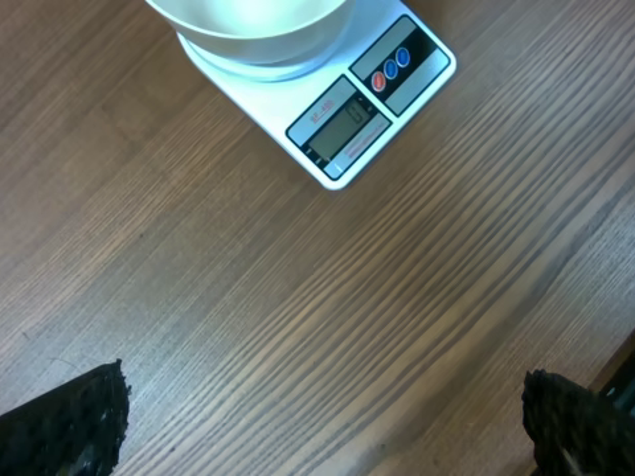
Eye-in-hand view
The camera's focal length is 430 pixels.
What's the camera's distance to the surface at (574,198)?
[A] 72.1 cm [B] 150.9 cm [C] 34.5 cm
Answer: [C] 34.5 cm
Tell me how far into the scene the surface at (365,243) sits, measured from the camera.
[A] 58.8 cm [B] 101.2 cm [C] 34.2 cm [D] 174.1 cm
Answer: [C] 34.2 cm
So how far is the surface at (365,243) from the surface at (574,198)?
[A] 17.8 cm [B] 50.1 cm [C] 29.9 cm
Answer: [A] 17.8 cm
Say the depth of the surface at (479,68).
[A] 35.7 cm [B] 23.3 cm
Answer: [A] 35.7 cm
